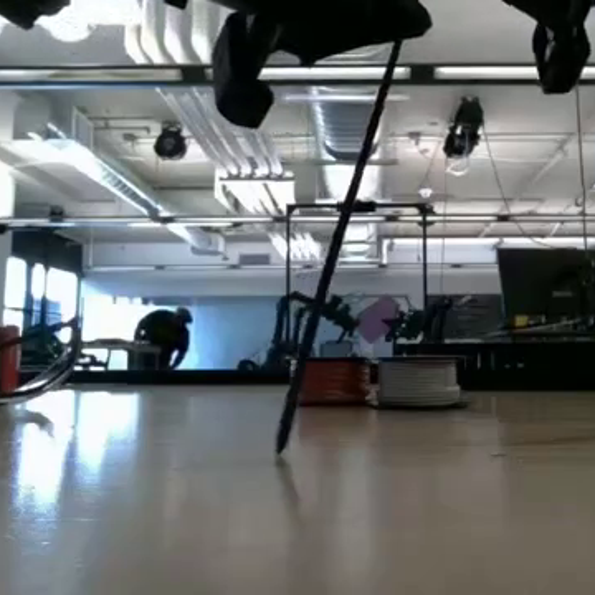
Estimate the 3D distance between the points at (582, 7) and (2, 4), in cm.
34.6
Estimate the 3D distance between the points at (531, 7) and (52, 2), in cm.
28.5
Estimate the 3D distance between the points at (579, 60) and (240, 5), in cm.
25.2
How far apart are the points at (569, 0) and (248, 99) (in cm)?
22.7
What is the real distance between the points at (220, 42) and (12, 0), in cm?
10.5
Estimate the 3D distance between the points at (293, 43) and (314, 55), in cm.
1.4
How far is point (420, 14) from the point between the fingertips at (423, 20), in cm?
1.4
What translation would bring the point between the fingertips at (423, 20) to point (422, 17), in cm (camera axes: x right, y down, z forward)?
-0.2, 0.5, -1.4
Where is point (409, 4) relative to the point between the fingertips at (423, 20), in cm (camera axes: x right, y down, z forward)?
-1.1, 0.3, -2.3
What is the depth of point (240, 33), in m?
0.311
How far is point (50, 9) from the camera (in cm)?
27.6
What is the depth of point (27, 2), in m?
0.258
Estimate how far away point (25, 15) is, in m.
0.265
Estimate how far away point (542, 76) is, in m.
0.424
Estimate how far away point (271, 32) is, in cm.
29.0
